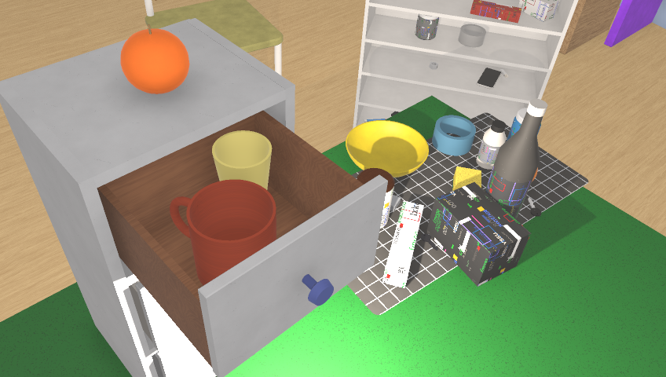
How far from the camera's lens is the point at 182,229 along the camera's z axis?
0.636 m

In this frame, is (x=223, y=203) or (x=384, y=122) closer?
(x=223, y=203)

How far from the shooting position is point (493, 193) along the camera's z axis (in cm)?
107.7

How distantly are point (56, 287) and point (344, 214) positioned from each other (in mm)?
1625

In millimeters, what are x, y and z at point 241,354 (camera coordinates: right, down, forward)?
(-89, 162, 543)

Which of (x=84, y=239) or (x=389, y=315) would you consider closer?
(x=84, y=239)

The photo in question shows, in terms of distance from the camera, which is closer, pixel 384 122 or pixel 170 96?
pixel 170 96

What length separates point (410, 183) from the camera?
1.239 metres

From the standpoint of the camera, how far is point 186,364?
31.02 inches

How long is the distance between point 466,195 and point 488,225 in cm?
8.4

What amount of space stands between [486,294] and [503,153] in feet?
0.856

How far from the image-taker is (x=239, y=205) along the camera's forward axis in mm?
636

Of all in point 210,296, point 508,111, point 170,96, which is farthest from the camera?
point 508,111

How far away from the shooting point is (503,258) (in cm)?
102.2

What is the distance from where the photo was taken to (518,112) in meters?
1.247

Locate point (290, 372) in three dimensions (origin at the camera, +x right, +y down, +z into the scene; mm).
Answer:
(-68, 296, 897)

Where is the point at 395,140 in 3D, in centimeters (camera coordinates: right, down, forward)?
(14.8, -11.2, 132.1)

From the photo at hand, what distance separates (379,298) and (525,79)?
1650mm

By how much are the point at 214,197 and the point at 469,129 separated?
2.840 feet

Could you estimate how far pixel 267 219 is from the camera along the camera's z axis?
0.628 metres

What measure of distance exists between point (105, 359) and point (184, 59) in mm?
550

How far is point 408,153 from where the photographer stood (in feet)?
4.254

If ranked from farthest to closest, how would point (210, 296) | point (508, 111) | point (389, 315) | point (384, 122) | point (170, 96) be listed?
1. point (508, 111)
2. point (384, 122)
3. point (389, 315)
4. point (170, 96)
5. point (210, 296)
